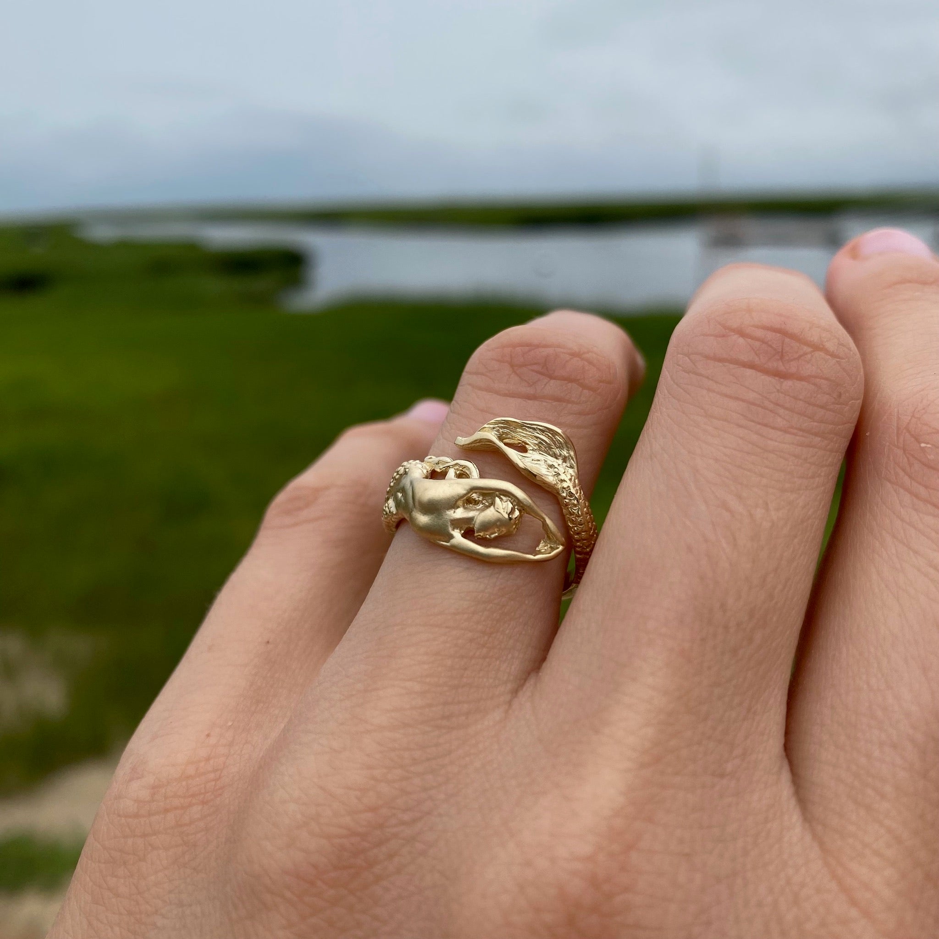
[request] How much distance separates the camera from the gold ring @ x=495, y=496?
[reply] Approx. 9.8cm
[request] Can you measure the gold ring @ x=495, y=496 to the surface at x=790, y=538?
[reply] Approx. 2.8cm
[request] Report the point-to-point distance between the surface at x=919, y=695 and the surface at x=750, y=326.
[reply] Approx. 3.8cm
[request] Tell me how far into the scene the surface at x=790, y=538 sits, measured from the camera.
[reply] Approx. 9.1cm
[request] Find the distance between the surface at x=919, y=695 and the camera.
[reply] Approx. 8.7cm
